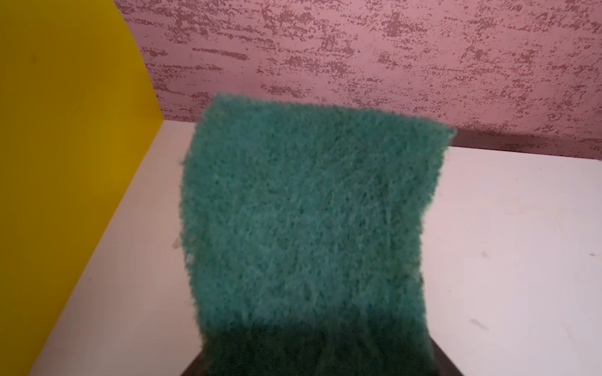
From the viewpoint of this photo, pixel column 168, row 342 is 4.5 inches away.
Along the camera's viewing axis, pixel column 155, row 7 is 12.1 inches out.
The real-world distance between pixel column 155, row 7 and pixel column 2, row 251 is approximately 11.8 inches.
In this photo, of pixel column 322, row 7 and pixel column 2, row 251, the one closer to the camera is pixel column 2, row 251.
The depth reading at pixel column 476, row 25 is 11.5 inches.
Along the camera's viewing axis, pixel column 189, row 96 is 15.1 inches out.
